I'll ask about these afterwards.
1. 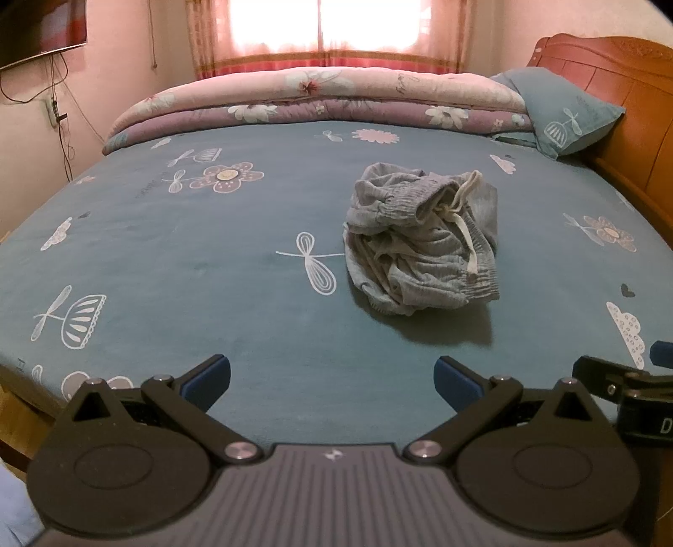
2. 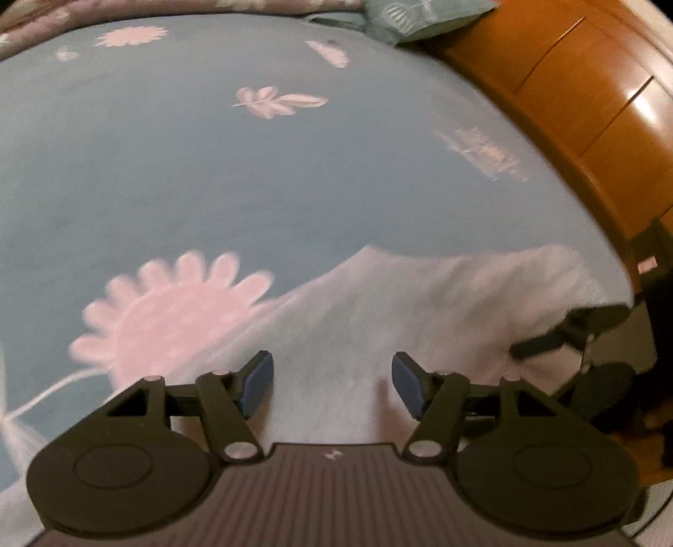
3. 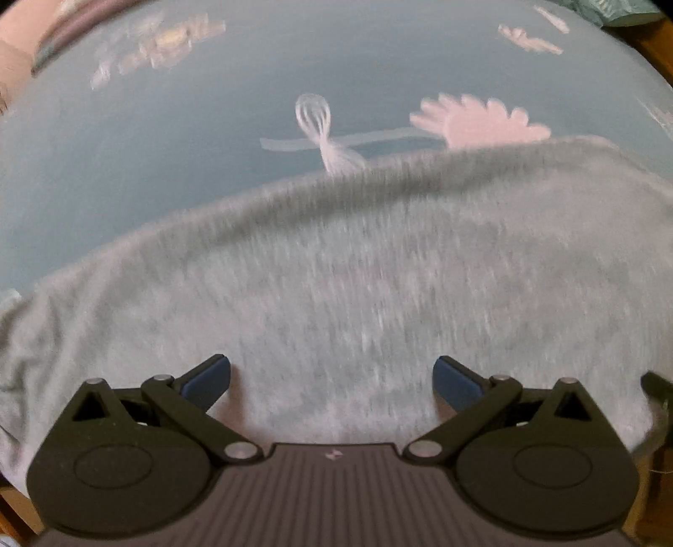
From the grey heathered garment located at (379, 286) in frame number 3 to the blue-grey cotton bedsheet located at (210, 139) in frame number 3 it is 0.18 metres.
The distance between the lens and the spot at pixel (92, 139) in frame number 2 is 0.23 metres.
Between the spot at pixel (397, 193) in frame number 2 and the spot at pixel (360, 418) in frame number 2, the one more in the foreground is the spot at pixel (360, 418) in frame number 2.
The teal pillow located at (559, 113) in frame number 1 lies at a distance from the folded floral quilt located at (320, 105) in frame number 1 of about 0.89 metres.
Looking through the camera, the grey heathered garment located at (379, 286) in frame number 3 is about 0.17 metres away.
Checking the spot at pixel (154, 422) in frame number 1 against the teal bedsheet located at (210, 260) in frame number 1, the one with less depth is the spot at pixel (154, 422) in frame number 1.
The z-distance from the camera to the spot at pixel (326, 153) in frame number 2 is 0.32 metres.
